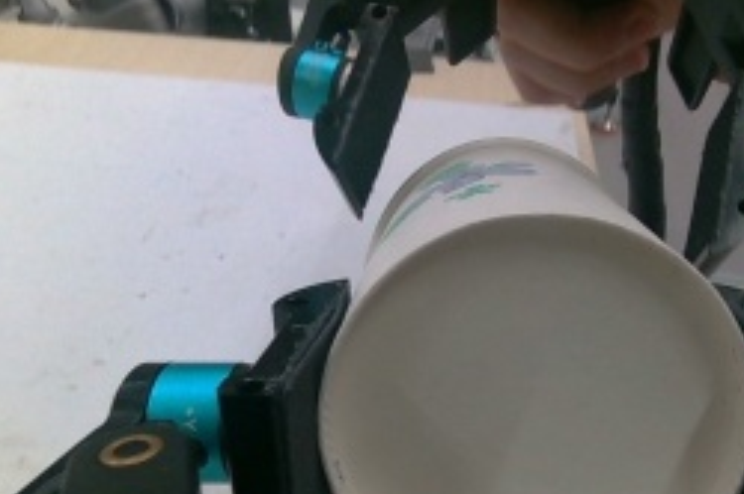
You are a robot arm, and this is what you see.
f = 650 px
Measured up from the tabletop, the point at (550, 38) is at fourteen centimetres.
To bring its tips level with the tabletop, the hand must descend thirteen centimetres.
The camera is twenty-two centimetres above the tabletop.
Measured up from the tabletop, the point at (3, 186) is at zero centimetres.
